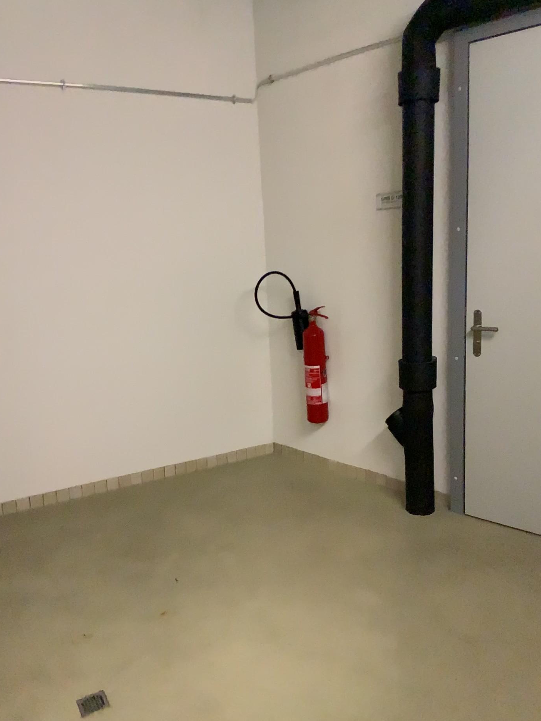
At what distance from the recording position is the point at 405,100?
117 inches

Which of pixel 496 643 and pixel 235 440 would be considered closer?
pixel 496 643

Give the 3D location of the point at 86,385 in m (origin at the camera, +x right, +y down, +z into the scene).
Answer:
(-1.10, 0.15, 3.73)

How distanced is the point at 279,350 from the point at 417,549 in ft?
5.69

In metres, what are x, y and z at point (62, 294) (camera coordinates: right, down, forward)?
(-1.20, -0.38, 3.58)

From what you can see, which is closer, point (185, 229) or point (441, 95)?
point (441, 95)

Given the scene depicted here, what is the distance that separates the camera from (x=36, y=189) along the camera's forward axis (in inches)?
135

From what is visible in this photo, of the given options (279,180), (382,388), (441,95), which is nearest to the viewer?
(441,95)

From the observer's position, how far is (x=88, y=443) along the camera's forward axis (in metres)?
3.80

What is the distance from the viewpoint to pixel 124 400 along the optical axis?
3.87 metres

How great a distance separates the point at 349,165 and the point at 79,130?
154cm

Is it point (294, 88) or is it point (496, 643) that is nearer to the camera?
point (496, 643)

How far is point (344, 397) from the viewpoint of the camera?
3.84 metres

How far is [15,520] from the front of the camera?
3.47 m

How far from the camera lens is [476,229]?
299 centimetres

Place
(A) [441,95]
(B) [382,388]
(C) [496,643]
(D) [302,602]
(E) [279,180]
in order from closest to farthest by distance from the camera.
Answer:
(C) [496,643]
(D) [302,602]
(A) [441,95]
(B) [382,388]
(E) [279,180]

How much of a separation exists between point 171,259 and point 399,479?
75.9 inches

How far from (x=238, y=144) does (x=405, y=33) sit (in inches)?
53.4

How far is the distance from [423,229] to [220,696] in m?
2.17

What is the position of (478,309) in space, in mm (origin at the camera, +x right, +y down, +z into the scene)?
(1021, -252, 3050)

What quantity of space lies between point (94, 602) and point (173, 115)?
2743 mm

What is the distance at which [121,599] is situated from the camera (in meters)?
2.68

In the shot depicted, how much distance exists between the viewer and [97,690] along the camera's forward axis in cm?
215
